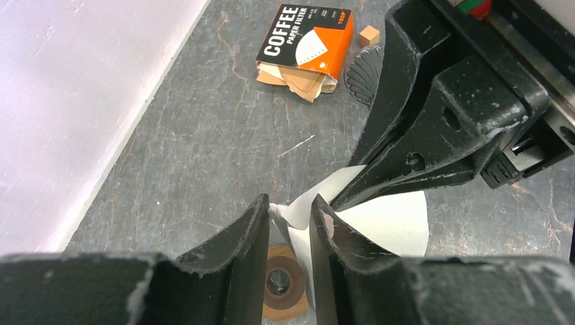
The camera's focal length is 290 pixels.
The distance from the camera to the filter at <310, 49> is 47.7 cm.
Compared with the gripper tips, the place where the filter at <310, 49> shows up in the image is higher.
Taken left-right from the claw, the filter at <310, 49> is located 3.4 cm to the right.
